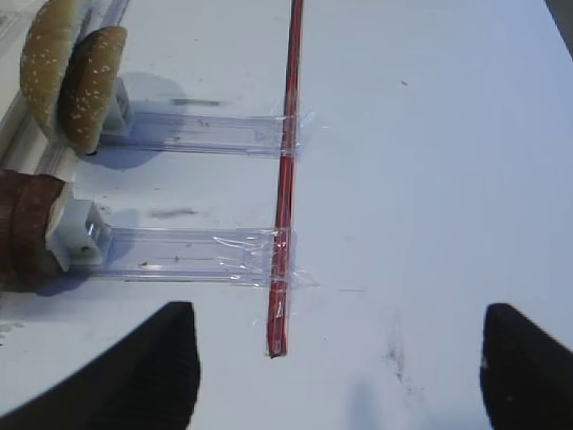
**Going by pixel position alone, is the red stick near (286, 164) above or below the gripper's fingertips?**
Above

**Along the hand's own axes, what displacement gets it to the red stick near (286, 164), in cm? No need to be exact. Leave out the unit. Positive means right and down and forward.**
-4, 4, 25

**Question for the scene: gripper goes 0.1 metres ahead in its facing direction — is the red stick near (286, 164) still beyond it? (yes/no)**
Yes

